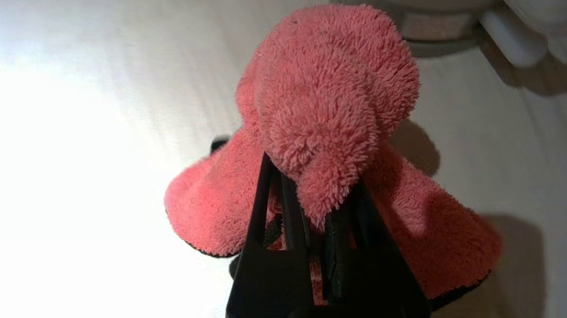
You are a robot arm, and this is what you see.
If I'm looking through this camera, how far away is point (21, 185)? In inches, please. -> 10.6 inches.
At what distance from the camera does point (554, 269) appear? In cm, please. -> 19.5 centimeters.
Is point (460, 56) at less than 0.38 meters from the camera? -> Yes.
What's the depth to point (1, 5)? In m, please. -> 0.332 meters.
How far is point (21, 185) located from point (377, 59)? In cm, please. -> 29.8 centimeters.
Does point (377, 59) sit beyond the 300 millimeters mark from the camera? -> No.
